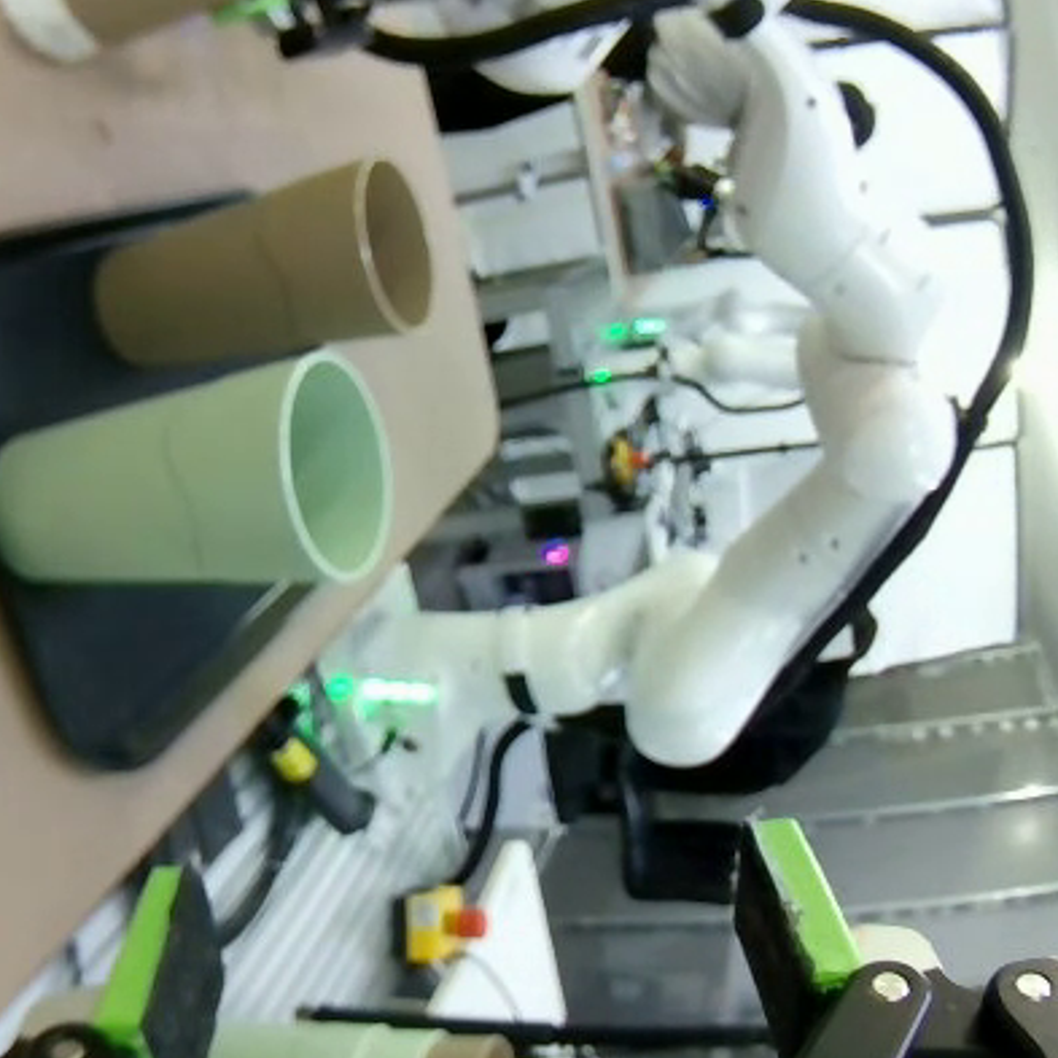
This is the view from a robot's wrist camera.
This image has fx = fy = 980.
Which is the closer of the two, the black tray or the mint cup near [243, 477]?
Answer: mint cup
the mint cup near [243, 477], width
[centimeters] Just the number.
Answer: 7.2
Find the real distance, not the image one, between the mint cup near [243, 477] and the black tray near [122, 658]. [centimeters] Just the number.
Answer: 18.8
